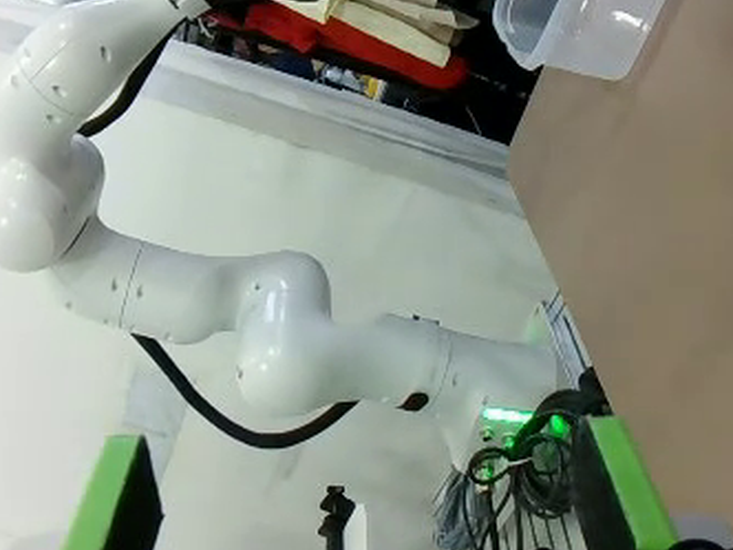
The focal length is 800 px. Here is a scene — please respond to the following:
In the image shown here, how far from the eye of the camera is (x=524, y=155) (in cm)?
92.8

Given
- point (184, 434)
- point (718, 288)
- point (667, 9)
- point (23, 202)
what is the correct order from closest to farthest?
point (718, 288), point (667, 9), point (23, 202), point (184, 434)

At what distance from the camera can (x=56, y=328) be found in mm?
2114

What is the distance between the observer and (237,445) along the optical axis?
7.296 feet

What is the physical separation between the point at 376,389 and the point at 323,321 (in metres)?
0.104

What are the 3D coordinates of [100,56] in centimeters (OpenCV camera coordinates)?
(-25.5, -20.7, 71.2)

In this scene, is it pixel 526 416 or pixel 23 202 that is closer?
pixel 23 202

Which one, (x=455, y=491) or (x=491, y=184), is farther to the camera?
(x=491, y=184)

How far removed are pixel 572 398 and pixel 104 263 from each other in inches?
22.03

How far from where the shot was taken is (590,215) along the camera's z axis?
0.728 meters

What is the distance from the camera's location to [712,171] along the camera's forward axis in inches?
21.45

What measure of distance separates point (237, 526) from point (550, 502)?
5.693 ft

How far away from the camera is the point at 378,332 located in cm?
94.5

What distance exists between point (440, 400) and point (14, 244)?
0.524m

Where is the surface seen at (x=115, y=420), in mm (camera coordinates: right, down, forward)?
(-744, 442, 2274)

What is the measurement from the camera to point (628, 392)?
57.9 cm

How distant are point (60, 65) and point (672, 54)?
1.854ft

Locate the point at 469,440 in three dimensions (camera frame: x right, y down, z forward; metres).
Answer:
(0.127, 0.206, 0.967)

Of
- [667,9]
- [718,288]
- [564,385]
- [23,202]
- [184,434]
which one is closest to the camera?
[718,288]

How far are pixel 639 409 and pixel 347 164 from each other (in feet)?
4.638

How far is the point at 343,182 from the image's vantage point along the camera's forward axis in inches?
75.84

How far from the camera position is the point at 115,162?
187.6 centimetres
